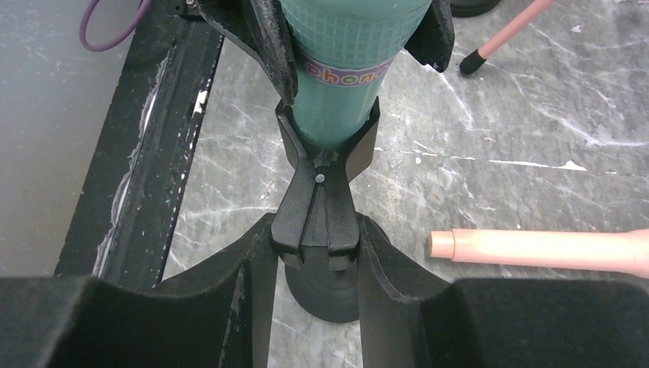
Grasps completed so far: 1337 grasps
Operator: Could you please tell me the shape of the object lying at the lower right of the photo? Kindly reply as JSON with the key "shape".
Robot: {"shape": "cylinder"}
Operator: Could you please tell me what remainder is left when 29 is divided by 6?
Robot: The remainder is 5.
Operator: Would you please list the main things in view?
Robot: Black gripper, teal tapered object, pink cylindrical object, pink rod with black tip, purple cord, grey marbled surface
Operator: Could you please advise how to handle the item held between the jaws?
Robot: Grip gently and keep it steady
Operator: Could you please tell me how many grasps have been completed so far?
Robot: So far, 1337 grasps have been completed.
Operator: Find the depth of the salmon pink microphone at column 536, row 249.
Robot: 29.9cm.
